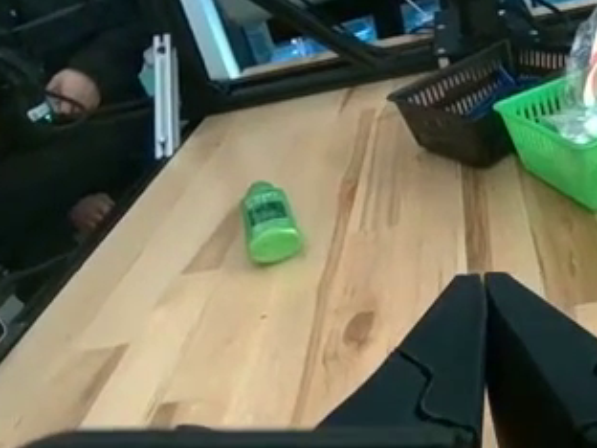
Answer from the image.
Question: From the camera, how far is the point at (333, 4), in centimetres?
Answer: 108.0 cm

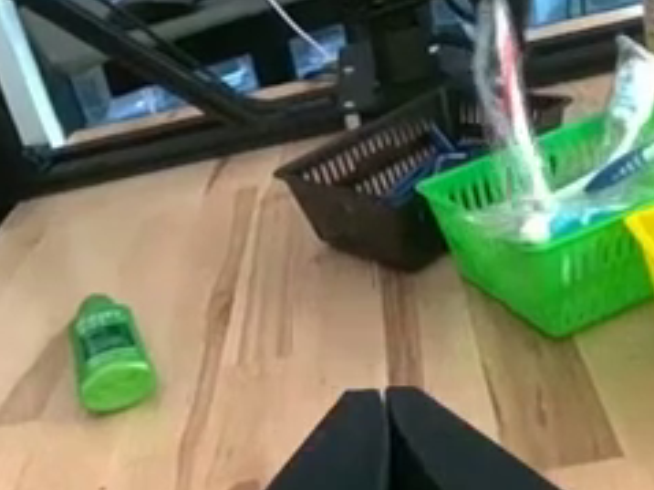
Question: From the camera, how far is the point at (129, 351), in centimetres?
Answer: 45.7 cm

